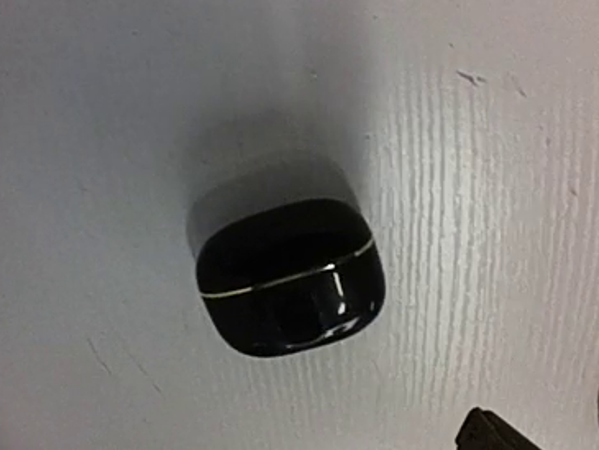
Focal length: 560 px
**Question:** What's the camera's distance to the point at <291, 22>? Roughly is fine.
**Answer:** Roughly 150mm from the viewpoint.

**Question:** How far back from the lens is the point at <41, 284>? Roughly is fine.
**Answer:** Close to 183mm.

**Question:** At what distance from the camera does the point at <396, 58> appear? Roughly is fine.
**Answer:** About 154mm from the camera.

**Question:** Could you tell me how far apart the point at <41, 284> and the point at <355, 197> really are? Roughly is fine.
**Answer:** It's about 113mm.

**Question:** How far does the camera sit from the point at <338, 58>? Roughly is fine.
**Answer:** Around 154mm.

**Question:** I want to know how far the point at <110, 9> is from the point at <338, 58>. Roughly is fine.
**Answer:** Around 68mm, point to point.

